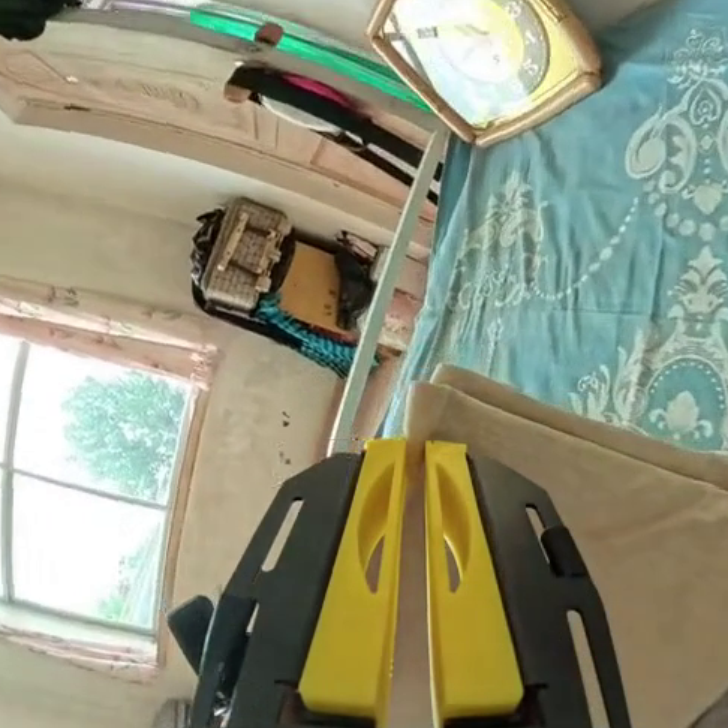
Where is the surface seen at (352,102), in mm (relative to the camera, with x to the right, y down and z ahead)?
(-37, -586, 867)

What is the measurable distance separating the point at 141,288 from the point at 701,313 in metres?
2.698

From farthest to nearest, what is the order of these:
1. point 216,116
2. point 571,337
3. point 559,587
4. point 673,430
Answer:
1. point 216,116
2. point 571,337
3. point 673,430
4. point 559,587

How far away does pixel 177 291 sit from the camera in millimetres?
2449

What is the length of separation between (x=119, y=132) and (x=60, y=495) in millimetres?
2406

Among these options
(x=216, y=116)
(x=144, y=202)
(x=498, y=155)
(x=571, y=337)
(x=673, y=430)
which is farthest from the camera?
(x=144, y=202)

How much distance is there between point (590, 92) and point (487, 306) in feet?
1.198

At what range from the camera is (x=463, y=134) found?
76.1cm

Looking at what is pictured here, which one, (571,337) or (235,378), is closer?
(571,337)

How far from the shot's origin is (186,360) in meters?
2.492

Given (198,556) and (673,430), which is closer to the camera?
(673,430)

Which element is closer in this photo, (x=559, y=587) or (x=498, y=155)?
(x=559, y=587)

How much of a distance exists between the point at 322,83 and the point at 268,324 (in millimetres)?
1389

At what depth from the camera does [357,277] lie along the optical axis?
206.7 cm

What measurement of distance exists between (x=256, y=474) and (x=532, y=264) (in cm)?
250.0

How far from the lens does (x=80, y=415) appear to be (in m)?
2.516

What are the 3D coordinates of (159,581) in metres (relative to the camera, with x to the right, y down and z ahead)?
(-1.512, 1.466, 2.553)

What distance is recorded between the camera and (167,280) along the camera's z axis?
7.984 feet

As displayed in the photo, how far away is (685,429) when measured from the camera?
0.265 m

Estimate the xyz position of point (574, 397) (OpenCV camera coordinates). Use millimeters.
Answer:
(212, 28, 391)

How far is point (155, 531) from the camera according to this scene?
2.679 meters

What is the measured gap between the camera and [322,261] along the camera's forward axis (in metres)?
2.100

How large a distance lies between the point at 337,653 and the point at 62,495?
3.388m
